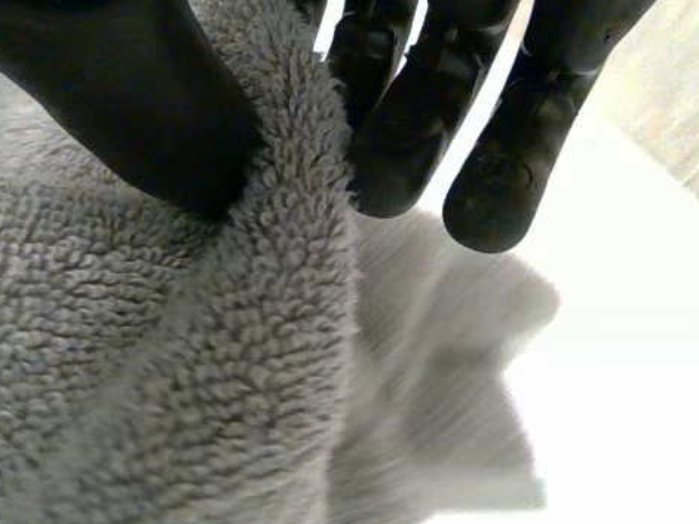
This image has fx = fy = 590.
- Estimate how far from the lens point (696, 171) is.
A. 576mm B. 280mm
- A. 576mm
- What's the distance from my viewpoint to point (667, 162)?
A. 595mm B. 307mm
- A. 595mm
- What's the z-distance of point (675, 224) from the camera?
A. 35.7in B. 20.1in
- B. 20.1in
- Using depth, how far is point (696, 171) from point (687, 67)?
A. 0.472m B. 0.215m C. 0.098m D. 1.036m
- C. 0.098m
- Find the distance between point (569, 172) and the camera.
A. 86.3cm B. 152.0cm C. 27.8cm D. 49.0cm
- D. 49.0cm
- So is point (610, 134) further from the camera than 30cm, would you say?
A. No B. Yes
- B. Yes
